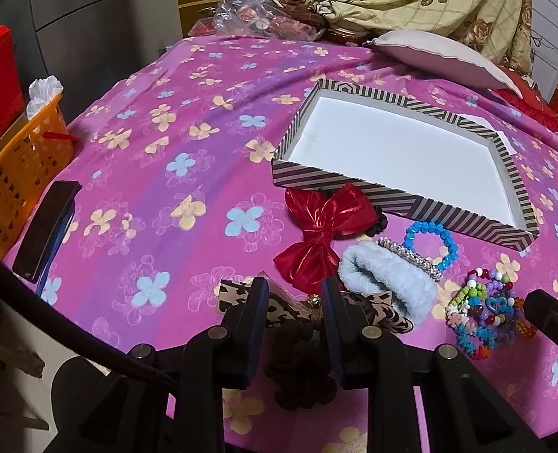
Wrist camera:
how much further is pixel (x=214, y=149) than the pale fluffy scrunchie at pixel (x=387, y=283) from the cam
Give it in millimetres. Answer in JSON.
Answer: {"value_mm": 156}
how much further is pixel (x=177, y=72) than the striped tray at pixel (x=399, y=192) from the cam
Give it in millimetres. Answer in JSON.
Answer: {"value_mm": 284}
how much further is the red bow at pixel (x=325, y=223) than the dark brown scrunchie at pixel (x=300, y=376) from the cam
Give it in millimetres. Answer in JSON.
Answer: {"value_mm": 74}
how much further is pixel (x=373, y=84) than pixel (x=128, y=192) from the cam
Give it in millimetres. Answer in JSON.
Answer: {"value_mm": 150}
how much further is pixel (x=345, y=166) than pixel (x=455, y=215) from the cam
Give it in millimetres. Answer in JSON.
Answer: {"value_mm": 76}
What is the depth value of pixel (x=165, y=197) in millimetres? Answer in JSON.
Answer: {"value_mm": 269}
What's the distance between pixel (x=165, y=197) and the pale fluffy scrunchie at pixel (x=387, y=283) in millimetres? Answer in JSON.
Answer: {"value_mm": 242}
